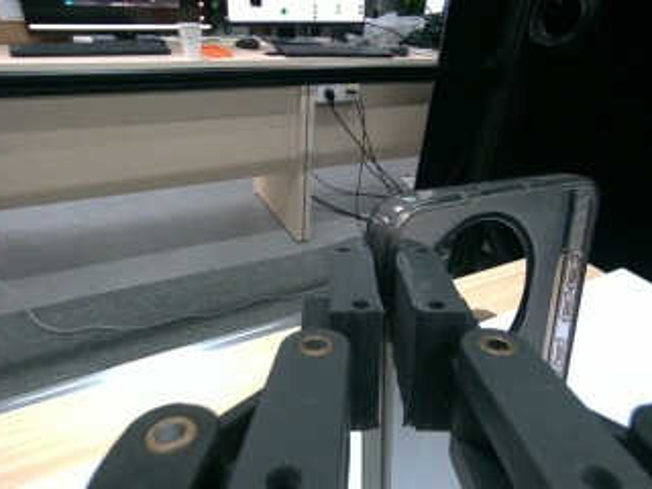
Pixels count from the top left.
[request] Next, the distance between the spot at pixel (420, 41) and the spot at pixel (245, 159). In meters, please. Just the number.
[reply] 0.90
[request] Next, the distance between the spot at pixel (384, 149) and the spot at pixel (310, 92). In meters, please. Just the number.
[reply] 0.42
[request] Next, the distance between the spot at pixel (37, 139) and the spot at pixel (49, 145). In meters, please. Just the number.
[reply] 0.03
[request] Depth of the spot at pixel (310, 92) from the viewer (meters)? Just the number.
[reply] 1.58
